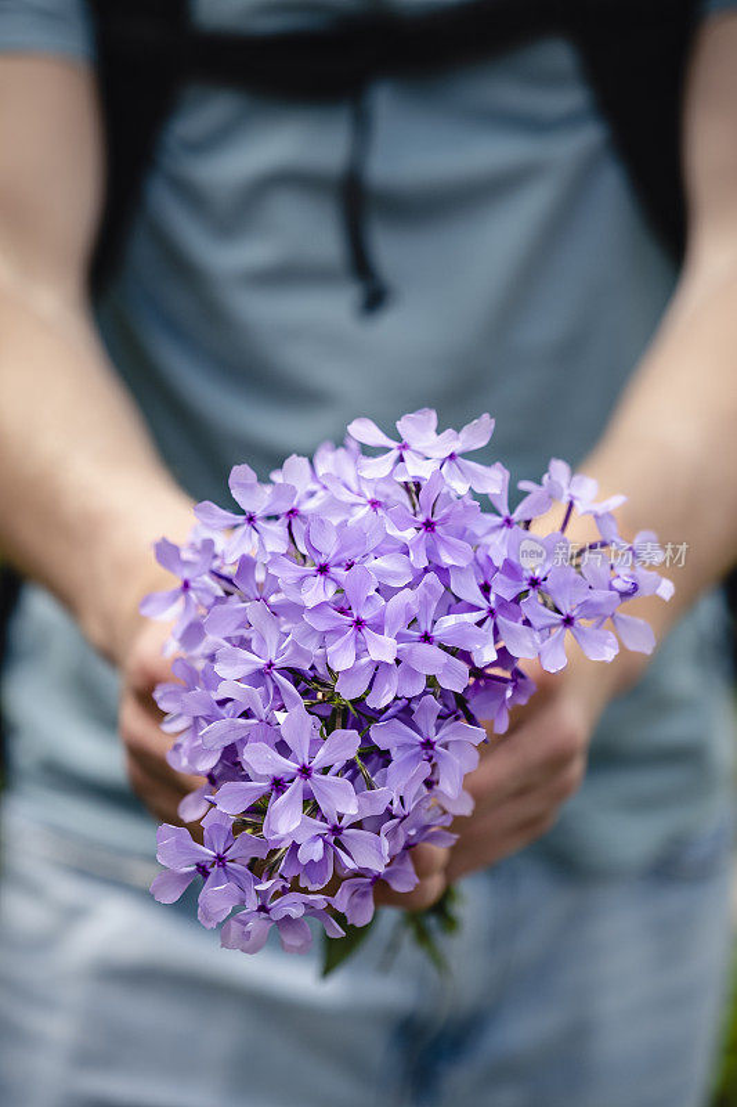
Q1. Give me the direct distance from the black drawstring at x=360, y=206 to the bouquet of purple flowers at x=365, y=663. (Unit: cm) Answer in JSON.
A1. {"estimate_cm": 34.3}

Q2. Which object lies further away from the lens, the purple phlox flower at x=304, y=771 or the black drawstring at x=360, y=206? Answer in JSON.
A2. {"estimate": "black drawstring"}

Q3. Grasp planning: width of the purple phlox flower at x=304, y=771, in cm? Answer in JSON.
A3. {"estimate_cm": 3.4}

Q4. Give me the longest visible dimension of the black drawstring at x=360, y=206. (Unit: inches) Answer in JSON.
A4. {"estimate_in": 4.0}

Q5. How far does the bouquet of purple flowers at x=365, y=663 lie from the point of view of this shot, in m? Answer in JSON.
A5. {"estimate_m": 0.478}

